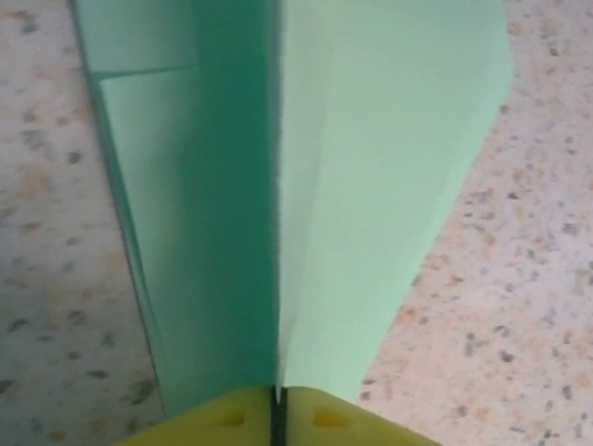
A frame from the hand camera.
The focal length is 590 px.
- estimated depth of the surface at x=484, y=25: 5.1 in
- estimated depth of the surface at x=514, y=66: 5.5 in
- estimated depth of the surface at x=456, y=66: 5.0 in
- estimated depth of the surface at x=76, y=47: 3.5 in
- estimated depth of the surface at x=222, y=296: 3.7 in
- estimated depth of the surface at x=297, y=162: 4.1 in
